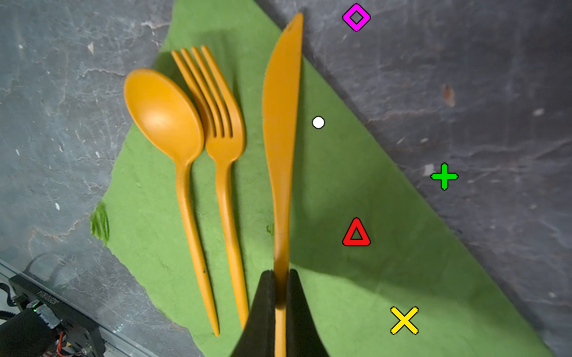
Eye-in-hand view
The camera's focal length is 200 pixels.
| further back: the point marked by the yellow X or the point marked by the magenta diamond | point marked by the yellow X |
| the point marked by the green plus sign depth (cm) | 7.6 |
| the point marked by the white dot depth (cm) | 8.3 |
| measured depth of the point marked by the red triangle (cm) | 9.0 |
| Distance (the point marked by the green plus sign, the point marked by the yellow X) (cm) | 6.7 |
